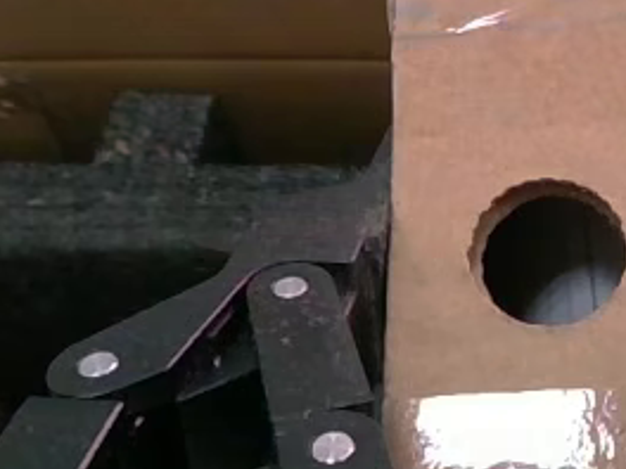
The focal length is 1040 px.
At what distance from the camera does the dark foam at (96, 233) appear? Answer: 399 mm
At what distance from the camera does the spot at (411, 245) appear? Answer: 132 mm
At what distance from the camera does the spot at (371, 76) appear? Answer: 427 mm
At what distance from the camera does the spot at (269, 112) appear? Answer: 450 mm
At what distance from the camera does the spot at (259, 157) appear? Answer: 473 mm
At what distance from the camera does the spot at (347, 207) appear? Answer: 132 mm
